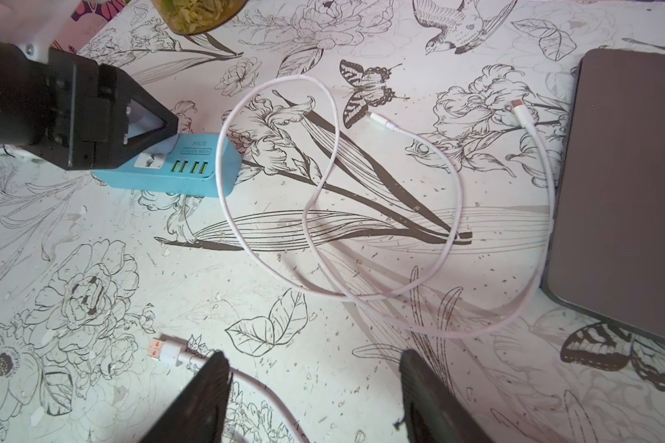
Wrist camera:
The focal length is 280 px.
### Sideways move to line up with the blue power strip, please. I need it in mm.
119 millimetres left

### how far in front of the tool tip is the blue power strip, along the approach
I need it in mm.
roughly 181 millimetres

